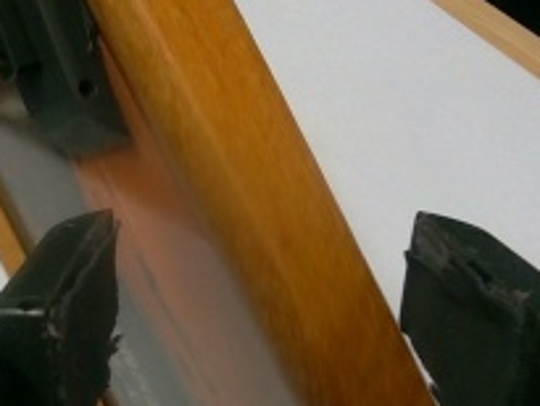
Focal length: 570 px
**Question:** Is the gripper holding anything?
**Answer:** It doesn't seem to be gripping anything, as its dark fingers are open on either side of a piece of wood.

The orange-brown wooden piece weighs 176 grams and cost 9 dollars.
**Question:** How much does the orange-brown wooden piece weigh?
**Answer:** It weighs 176 grams.

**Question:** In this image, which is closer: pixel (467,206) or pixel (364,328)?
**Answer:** Of pixel (467,206) and pixel (364,328), the lower depth value goes to pixel (364,328).

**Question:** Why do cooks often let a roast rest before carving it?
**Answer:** Resting helps the meat keep more of its juices when it is cut.

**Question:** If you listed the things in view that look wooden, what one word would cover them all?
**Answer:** Bars

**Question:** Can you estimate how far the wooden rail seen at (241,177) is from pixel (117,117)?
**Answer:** The estimated distance from the wooden rail seen at (241,177) to pixel (117,117) is 25 mm.

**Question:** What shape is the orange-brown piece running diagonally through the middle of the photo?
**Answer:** Long and straight

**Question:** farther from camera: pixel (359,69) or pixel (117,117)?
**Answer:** Comparing how far pixel (359,69) and pixel (117,117) are from the camera, the farther is pixel (359,69).

